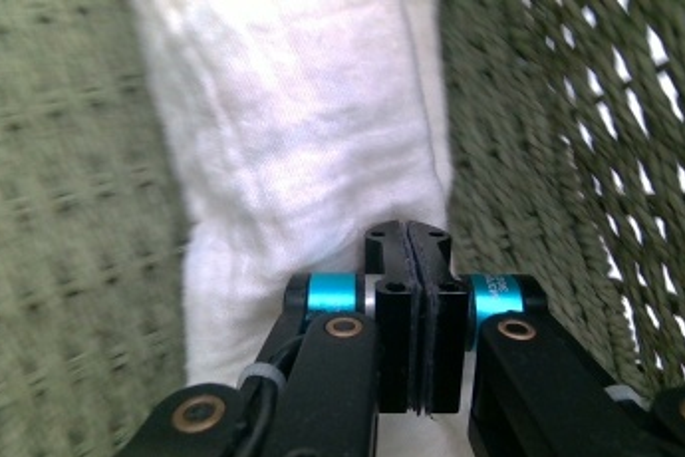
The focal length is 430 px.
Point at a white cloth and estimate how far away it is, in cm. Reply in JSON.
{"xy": [298, 88], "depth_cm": 9.5}
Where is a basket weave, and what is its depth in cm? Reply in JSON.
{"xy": [64, 225], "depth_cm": 11.6}
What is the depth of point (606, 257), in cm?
12.7
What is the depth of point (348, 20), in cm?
9.7
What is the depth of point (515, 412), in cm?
6.0
